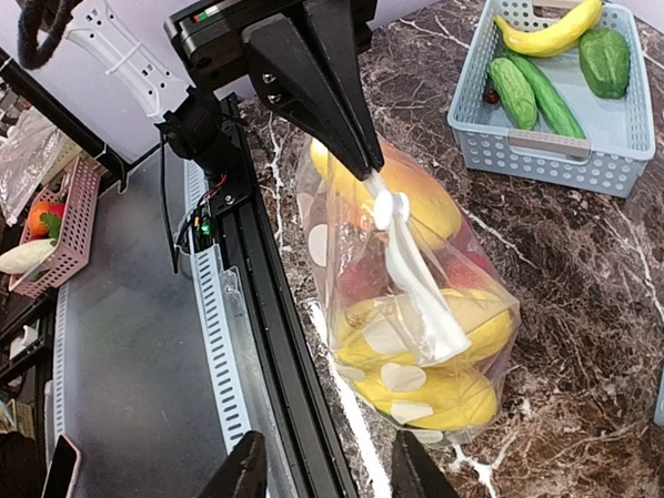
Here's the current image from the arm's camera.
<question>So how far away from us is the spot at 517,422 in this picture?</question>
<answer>0.276 m.</answer>
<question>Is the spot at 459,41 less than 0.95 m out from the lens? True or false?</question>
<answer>true</answer>
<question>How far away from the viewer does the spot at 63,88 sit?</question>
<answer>0.550 m, roughly.</answer>
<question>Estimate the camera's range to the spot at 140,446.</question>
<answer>It's roughly 0.401 m from the lens.</answer>
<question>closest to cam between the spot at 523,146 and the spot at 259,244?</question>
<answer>The spot at 523,146, I think.</answer>
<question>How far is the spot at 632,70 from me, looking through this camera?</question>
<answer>That's 0.325 m.</answer>
